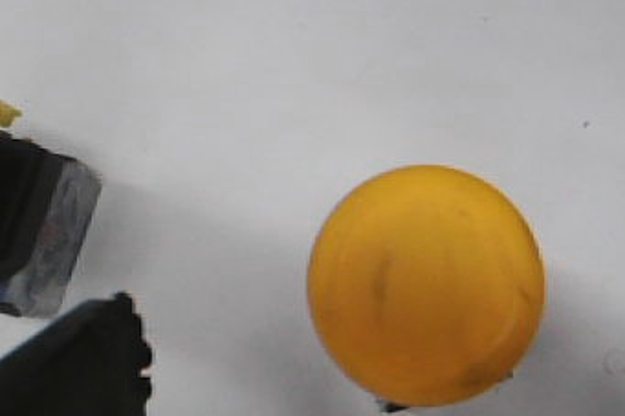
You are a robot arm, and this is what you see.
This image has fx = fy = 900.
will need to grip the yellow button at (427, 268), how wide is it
around 0.037 meters
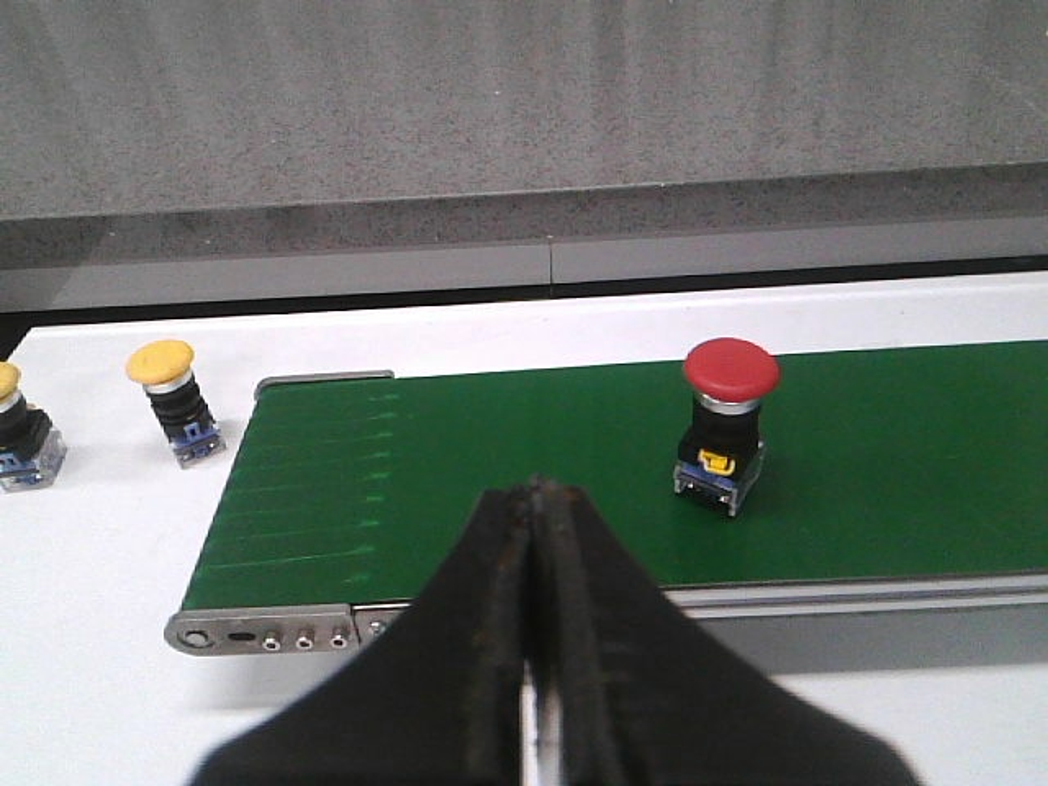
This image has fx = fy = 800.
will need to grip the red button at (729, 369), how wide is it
around 0.039 meters
